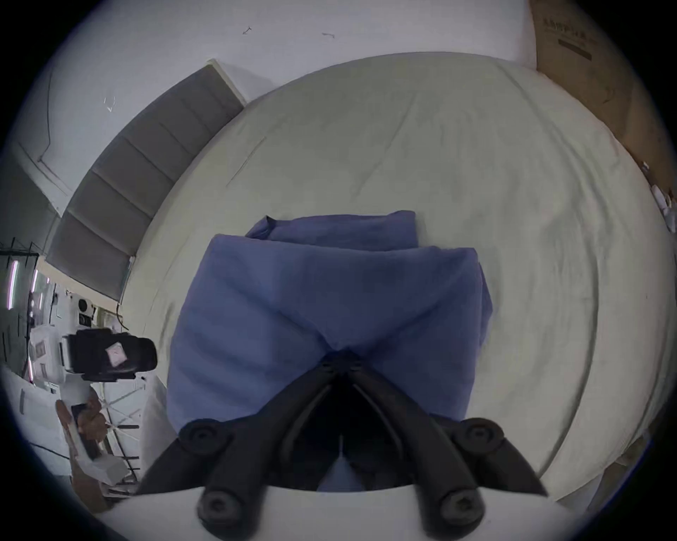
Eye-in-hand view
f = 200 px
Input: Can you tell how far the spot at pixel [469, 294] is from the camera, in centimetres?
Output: The depth at the spot at pixel [469, 294] is 10.4 cm.
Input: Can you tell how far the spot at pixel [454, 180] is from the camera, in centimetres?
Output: The depth at the spot at pixel [454, 180] is 14.3 cm.
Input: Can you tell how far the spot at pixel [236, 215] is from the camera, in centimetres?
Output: The depth at the spot at pixel [236, 215] is 23.3 cm.
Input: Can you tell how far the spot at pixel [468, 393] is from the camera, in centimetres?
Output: The depth at the spot at pixel [468, 393] is 8.4 cm.
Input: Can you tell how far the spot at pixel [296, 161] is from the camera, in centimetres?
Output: The depth at the spot at pixel [296, 161] is 23.3 cm.
